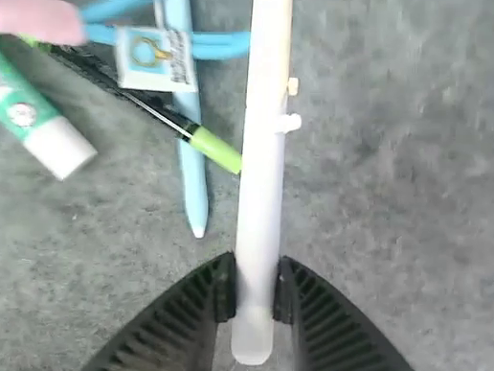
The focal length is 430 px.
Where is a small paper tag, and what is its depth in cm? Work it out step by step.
Position in the image: (153, 57)
Edges: (116, 59), (191, 59)
Span in the image = 191 - 116 = 75 px
Real span ≈ 3.1 cm
Depth = focal length × real span / span in the image = 430 × 3.1 / 75 = 17.8 cm
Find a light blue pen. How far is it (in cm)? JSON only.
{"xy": [172, 6], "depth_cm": 18.8}
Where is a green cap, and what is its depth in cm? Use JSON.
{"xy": [204, 140], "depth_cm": 18.7}
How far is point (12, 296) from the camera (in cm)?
21.5
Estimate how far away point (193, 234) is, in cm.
21.6
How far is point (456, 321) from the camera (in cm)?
24.0
